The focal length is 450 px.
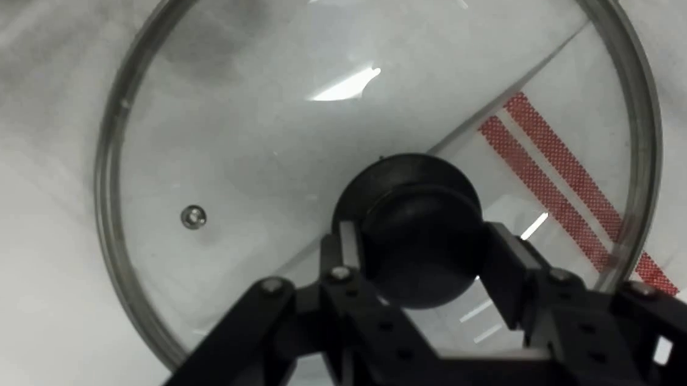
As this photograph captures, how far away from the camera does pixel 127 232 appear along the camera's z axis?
19.6cm

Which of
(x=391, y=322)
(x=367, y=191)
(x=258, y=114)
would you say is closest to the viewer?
(x=391, y=322)

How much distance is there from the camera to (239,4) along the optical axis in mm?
178

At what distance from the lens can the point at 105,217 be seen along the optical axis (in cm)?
19.0

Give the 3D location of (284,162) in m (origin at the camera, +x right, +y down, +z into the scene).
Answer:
(-0.026, -0.013, 0.196)

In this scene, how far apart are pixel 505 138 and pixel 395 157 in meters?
0.063

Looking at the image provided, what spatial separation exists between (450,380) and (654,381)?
76 millimetres

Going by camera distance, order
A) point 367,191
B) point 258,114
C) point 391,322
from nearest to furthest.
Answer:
point 391,322 → point 367,191 → point 258,114

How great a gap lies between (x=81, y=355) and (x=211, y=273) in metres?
0.076

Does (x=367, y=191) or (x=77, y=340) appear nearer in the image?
(x=367, y=191)

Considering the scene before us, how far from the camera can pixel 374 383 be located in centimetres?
8.9

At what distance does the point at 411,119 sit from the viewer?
0.197m

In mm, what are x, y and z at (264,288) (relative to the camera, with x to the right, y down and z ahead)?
(-20, 25, 114)

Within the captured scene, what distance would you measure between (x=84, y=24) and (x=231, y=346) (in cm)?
14.7

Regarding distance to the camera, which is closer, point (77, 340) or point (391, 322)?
point (391, 322)

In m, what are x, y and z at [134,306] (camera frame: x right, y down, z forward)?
(-0.094, 0.051, 0.200)

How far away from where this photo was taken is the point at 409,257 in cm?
15.6

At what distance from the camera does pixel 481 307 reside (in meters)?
0.224

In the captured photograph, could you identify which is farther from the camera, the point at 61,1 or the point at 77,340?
the point at 77,340

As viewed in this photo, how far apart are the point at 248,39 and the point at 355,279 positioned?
0.112 m

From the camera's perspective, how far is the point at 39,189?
7.41 inches

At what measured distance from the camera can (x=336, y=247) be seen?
152 millimetres

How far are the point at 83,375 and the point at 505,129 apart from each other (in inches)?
9.05
